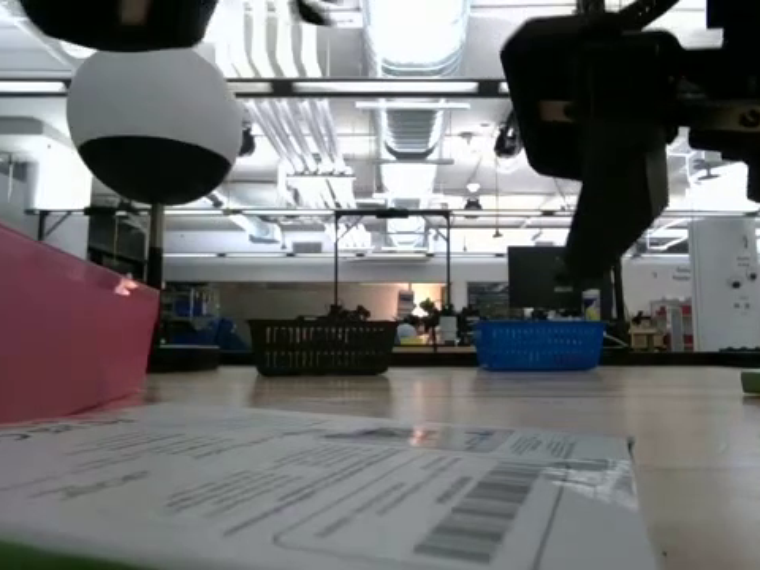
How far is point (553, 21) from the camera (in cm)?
18.3
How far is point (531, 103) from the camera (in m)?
0.202
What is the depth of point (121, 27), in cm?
19.0
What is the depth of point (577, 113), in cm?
17.6
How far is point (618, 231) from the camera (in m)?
0.147
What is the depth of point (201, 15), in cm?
20.6
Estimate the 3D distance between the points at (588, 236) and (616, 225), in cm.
1.6
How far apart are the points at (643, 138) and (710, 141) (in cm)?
4.1
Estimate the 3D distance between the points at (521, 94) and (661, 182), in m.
0.063
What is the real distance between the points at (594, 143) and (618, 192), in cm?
2.0
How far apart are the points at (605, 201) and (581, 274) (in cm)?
2.1
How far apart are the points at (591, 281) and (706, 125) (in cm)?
7.3
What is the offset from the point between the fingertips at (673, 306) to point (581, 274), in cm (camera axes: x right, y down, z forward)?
-1.5, -0.8, 1.7
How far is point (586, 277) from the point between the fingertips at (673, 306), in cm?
2.4
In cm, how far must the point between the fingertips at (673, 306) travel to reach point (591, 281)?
2.5
